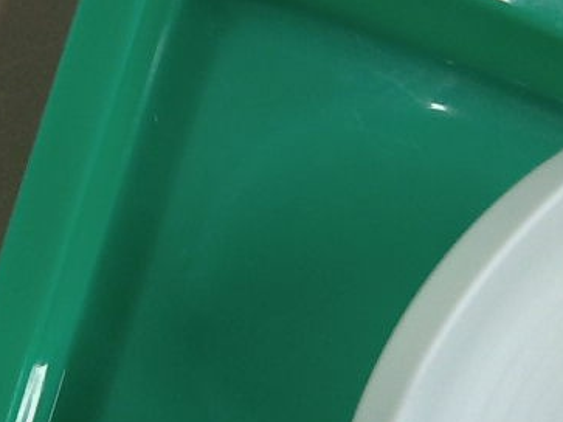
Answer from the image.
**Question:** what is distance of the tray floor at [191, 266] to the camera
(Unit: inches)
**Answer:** Its depth is about 8.3 in.

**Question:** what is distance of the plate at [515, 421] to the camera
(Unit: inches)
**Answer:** Its depth is about 6.5 in.

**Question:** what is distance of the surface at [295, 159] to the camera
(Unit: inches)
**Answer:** Its depth is about 8.5 in.

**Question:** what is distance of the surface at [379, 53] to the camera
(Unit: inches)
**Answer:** Its depth is about 8.7 in.

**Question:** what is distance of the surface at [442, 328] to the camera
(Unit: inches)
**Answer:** Its depth is about 5.7 in.

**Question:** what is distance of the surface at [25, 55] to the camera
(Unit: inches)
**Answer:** Its depth is about 7.5 in.

